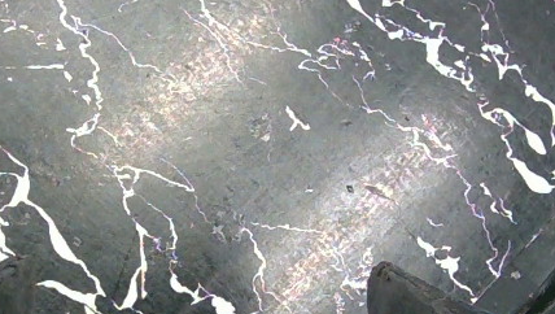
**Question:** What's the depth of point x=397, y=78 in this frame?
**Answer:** Approx. 30.3 centimetres.

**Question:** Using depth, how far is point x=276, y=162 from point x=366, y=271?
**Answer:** Approx. 7.2 centimetres.

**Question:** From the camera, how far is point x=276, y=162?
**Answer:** Approx. 28.7 centimetres.

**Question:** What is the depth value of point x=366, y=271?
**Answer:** Approx. 28.9 centimetres.

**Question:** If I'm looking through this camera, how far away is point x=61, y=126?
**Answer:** Approx. 26.9 centimetres.

